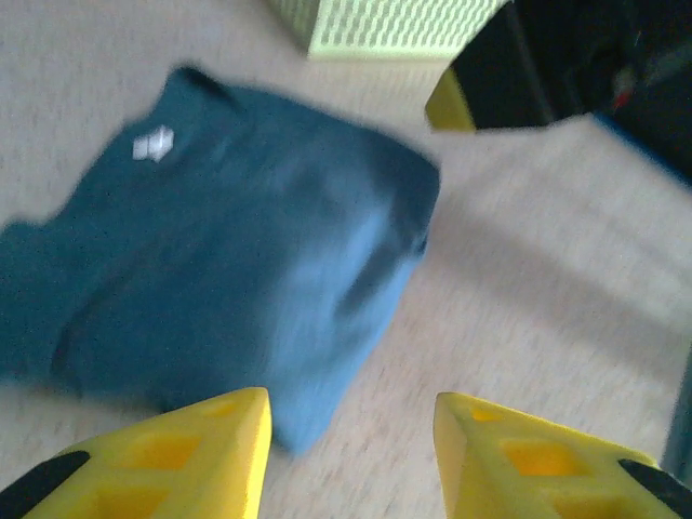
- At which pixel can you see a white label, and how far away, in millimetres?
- (152, 144), 210 mm
